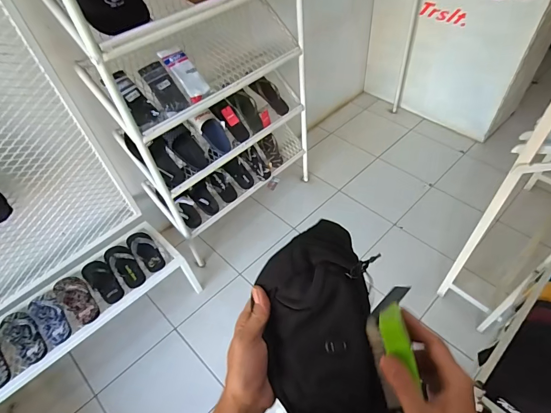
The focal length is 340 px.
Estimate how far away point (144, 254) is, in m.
1.46
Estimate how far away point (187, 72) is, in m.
1.23
